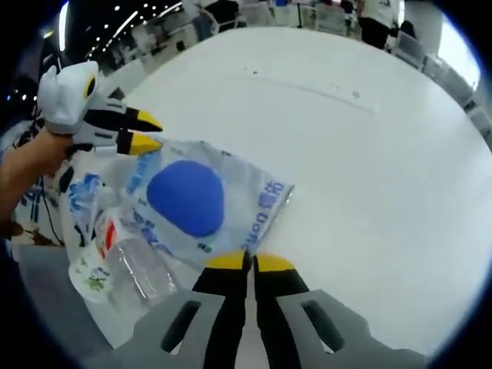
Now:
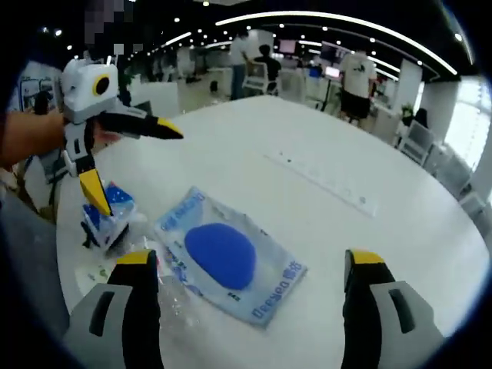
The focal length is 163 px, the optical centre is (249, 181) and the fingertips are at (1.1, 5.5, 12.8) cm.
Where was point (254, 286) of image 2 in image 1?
[225, 228]
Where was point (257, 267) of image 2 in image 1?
[226, 202]
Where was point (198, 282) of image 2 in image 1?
[167, 239]
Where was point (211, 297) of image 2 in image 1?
[180, 255]
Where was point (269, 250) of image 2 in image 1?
[238, 174]
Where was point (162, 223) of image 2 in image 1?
[127, 186]
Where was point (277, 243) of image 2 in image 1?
[247, 162]
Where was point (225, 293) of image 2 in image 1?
[195, 245]
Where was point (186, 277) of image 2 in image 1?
[156, 236]
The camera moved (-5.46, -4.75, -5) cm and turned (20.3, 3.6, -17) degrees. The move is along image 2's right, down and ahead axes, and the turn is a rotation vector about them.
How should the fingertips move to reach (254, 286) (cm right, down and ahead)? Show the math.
In image 1: (225, 228)
Lens distortion: large, but it has little effect on this depth
With the camera's turn undone = (225, 228) rotated by (-20.3, -3.6, 17) degrees = (184, 288)
Disparity in x = 184 - 254 = -70 px
Pixels from centre = 184 - 249 = -65 px
Depth = (focal length · move right - pixels from centre · move ahead) / disparity = (163 · (-5.46) - (-65) · (-5)) / (-70) = (-889.98 - 325) / (-70) = -1214.98 / (-70) = 17.4 cm
Right of the camera ≈ 0.6 cm
Down from the camera ≈ 13.1 cm
From the fingertips = (right, down, depth) - fingertips = (0.6, 13.1, 17.4) - (1.1, 5.5, 12.8) = (-0.5, 7.6, 4.6) cm
Between the fingers? no
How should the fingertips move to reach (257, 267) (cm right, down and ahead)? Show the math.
In image 1: (226, 202)
Lens distortion: small
With the camera's turn undone = (226, 202) rotated by (-20.3, -3.6, 17) degrees = (197, 255)
Disparity in x = 197 - 257 = -60 px
Pixels from centre = 197 - 249 = -52 px
Depth = (focal length · move right - pixels from centre · move ahead) / disparity = (163 · (-5.46) - (-52) · (-5)) / (-60) = (-889.98 - 260) / (-60) = -1149.98 / (-60) = 19.2 cm
Right of the camera ≈ 1.1 cm
Down from the camera ≈ 11.2 cm
From the fingertips = (right, down, depth) - fingertips = (1.1, 11.2, 19.2) - (1.1, 5.5, 12.8) = (0.0, 5.7, 6.4) cm
Between the fingers? no
